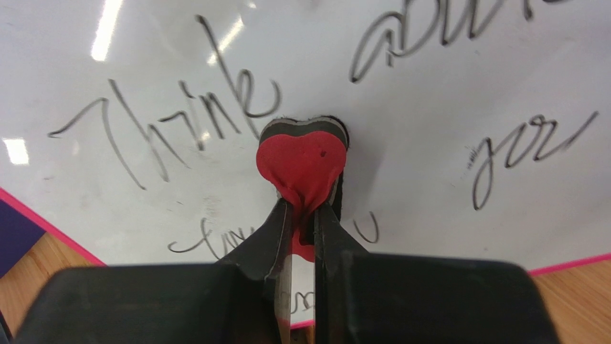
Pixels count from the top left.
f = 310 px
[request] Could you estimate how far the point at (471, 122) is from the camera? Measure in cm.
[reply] 13.8 centimeters
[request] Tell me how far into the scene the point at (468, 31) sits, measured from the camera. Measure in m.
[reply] 0.113 meters
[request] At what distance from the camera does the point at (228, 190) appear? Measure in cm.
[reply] 15.8 centimeters
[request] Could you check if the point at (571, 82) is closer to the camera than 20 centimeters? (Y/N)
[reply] Y
